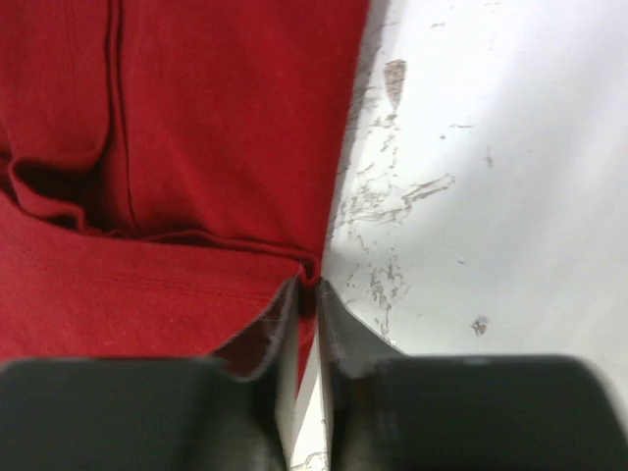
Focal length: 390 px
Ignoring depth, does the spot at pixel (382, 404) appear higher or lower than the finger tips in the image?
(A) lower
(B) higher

(A) lower

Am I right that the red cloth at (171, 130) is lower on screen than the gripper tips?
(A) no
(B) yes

(A) no

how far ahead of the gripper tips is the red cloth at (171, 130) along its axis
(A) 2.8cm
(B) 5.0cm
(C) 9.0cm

(B) 5.0cm

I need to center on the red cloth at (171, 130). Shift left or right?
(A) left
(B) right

(A) left

